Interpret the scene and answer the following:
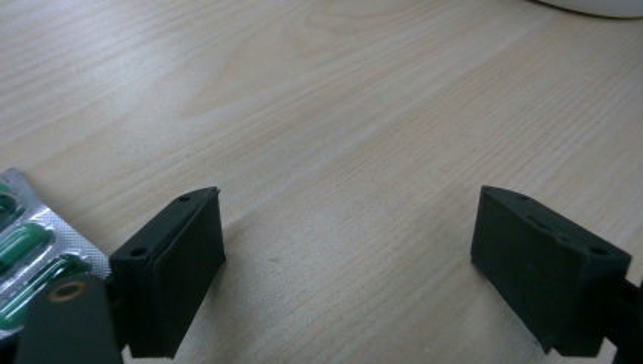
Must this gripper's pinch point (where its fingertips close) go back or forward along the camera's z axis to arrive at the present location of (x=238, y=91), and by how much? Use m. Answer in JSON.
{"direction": "forward", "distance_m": 0.025}

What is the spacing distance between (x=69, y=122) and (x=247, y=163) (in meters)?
0.076

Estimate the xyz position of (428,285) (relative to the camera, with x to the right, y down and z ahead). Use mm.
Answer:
(33, 32, 101)

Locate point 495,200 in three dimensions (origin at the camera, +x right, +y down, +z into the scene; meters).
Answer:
(0.043, 0.005, 0.080)

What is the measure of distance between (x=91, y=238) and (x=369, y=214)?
0.303 feet

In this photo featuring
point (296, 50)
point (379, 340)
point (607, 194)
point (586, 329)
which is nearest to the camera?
point (586, 329)

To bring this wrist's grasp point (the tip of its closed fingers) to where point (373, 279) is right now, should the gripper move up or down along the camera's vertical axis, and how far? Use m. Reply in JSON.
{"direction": "down", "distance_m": 0.023}

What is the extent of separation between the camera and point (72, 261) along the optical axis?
3.57 inches

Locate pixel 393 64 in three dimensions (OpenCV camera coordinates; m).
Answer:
(0.032, -0.053, 0.148)

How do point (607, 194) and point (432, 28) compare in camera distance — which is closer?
point (607, 194)

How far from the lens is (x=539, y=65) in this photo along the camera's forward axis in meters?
0.148

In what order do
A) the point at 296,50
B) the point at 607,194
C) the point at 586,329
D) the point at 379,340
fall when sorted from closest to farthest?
1. the point at 586,329
2. the point at 379,340
3. the point at 607,194
4. the point at 296,50

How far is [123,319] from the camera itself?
0.061m

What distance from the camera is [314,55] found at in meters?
0.150

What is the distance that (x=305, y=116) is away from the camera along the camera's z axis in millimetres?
133

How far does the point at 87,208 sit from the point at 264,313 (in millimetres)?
72

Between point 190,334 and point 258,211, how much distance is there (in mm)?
42

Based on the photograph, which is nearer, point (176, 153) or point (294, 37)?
point (176, 153)

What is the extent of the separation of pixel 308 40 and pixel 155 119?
0.077 m

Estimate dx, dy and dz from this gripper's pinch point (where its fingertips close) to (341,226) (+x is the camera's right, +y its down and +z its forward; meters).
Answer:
(-0.003, 0.007, -0.003)

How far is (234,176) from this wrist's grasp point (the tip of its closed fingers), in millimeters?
43

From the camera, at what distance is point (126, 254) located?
60mm

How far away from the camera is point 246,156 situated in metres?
0.123

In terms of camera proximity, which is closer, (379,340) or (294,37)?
(379,340)

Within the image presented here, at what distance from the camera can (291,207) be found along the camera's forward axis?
0.373 feet

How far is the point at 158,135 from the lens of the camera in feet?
0.419

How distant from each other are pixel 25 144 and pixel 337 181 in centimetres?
12.0
